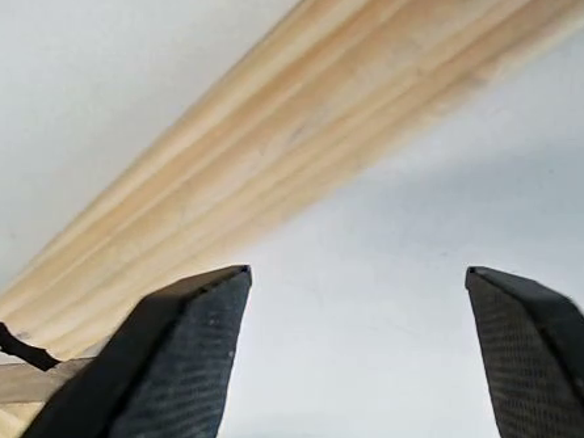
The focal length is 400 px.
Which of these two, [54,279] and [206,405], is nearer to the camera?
[206,405]

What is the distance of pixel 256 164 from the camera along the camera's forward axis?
128mm

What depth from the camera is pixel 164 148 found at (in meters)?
0.137

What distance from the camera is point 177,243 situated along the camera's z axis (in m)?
0.152

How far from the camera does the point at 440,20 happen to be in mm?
94

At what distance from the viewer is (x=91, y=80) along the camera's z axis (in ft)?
0.461

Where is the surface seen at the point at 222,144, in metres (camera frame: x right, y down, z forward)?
(-0.021, -0.022, 0.128)

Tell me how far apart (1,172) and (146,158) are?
6.9 cm

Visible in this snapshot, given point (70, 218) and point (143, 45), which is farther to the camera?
point (70, 218)

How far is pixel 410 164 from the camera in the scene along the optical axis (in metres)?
0.118

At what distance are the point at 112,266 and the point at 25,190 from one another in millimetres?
44

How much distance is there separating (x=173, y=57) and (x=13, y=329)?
15.9 centimetres

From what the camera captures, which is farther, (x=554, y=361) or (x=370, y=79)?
(x=370, y=79)

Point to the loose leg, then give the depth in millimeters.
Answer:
(310, 146), 120 millimeters

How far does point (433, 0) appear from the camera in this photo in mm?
93

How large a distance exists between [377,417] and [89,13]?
182 millimetres

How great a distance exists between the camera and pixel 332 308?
15.1 centimetres

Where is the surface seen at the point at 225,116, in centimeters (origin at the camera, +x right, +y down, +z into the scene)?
(-1.9, -3.0, 12.4)
